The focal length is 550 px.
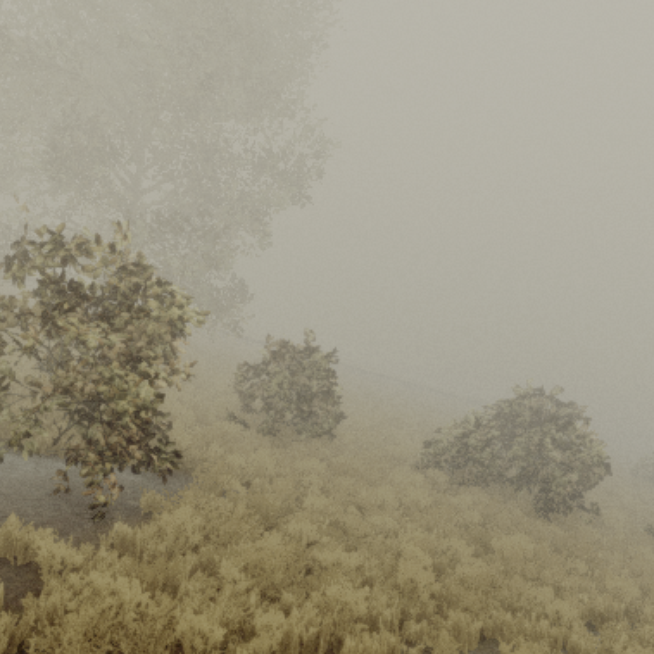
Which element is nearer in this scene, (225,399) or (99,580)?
(99,580)

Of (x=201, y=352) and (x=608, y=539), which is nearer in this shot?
(x=608, y=539)

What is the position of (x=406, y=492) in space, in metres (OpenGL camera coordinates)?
(1.76, -3.71, -11.85)

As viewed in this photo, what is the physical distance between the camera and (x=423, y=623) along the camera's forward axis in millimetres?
6411

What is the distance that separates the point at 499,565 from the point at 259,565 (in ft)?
15.4

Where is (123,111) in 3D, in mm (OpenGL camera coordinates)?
(-8436, 8775, -24216)

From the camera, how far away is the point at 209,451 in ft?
34.8

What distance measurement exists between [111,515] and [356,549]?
3855mm

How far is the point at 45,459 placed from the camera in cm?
890

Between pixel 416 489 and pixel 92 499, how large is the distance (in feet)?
22.9

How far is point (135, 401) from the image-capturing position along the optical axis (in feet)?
23.5

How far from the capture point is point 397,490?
11703 millimetres

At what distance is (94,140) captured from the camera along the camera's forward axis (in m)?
20.2

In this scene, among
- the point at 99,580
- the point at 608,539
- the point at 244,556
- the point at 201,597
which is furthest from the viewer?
the point at 608,539

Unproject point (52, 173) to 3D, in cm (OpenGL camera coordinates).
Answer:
(-927, 505, -1957)

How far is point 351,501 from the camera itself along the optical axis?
11.1m

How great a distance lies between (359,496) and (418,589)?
387 centimetres

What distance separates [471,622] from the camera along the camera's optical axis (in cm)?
697

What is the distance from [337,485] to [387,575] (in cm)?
311

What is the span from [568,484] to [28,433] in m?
12.2

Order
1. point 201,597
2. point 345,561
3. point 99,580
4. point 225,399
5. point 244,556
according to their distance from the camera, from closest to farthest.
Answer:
point 99,580 → point 201,597 → point 244,556 → point 345,561 → point 225,399

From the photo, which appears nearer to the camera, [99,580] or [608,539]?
[99,580]

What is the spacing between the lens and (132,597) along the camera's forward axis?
4802 millimetres
